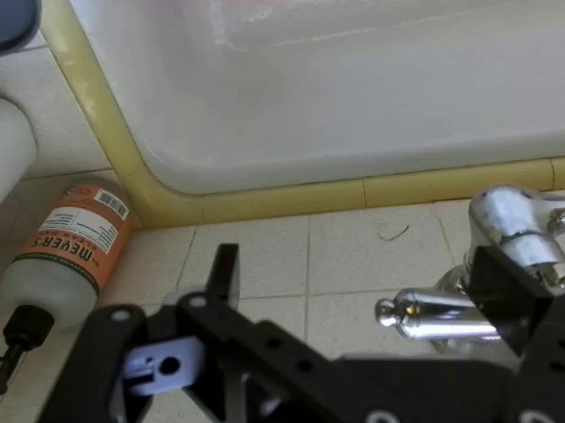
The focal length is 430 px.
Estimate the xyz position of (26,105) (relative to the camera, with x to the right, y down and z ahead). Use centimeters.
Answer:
(-20.2, -8.4, 33.7)

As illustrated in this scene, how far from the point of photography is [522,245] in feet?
0.635

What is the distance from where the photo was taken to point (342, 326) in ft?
0.980

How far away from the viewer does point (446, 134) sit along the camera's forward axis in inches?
14.88

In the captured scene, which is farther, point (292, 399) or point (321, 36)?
point (321, 36)

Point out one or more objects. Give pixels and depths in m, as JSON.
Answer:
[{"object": "faucet handle", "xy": [436, 314], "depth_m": 0.172}, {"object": "soap bottle", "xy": [68, 249], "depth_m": 0.315}]

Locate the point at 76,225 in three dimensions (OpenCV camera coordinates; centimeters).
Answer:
(-16.0, 1.1, 33.3)

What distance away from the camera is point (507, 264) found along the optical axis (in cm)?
14.0

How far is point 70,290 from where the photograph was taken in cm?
30.7

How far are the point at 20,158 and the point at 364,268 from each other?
0.282 metres

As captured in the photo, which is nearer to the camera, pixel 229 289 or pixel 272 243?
pixel 229 289

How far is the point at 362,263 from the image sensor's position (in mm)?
339

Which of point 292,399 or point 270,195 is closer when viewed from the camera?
point 292,399

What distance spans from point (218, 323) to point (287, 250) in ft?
0.863

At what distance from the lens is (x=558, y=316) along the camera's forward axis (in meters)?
0.109

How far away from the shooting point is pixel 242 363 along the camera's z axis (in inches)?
3.51

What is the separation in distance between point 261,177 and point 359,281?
13.9cm

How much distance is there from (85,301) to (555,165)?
39.0 cm
